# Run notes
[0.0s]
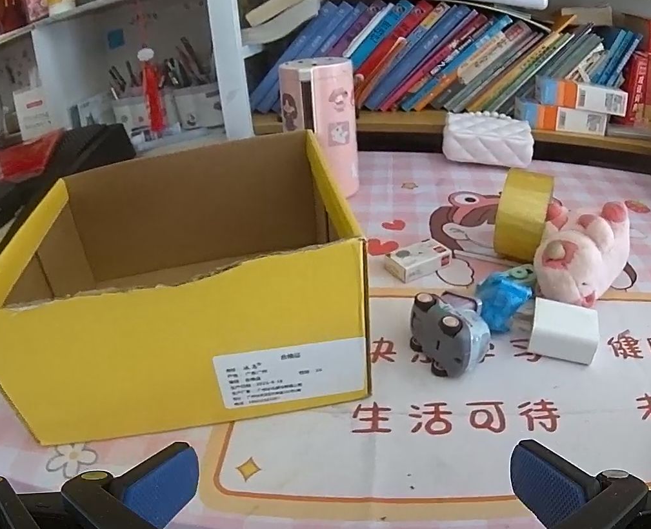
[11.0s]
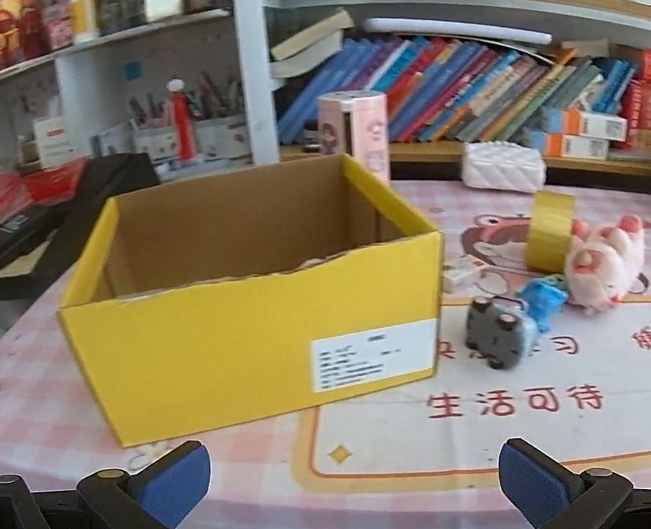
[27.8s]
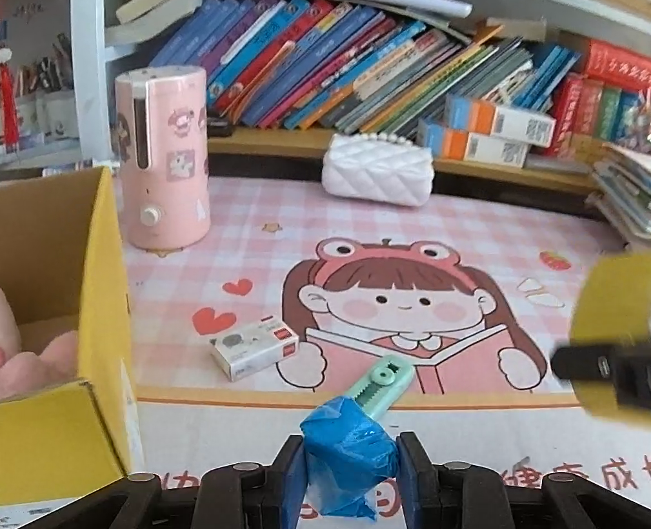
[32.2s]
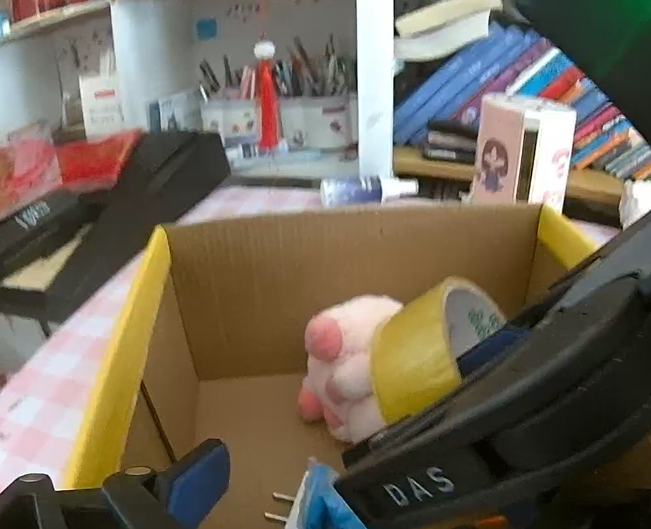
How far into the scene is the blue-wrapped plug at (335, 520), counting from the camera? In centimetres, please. 17.3 cm
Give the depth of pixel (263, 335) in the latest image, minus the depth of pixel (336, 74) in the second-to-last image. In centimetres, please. -31.0 cm
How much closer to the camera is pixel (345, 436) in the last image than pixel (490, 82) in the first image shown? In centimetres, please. 46.0 cm
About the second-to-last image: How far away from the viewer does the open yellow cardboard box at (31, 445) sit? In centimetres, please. 14.2 cm
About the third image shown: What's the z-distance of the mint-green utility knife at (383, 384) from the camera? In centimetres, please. 28.5 cm
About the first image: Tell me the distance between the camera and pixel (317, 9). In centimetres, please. 65.7 cm
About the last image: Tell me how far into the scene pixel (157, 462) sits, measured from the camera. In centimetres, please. 19.4 cm
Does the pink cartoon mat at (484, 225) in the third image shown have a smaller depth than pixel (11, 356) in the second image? No
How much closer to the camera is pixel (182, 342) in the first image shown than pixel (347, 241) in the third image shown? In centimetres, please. 21.5 cm
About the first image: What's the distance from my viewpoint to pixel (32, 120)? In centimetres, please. 84.9 cm
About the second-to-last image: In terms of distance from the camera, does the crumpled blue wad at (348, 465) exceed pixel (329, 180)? No
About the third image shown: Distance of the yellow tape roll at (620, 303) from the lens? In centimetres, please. 16.7 cm
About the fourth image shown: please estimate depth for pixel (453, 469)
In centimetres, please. 9.1 cm
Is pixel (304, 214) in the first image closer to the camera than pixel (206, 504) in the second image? No
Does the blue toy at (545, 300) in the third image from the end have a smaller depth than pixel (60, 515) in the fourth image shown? No
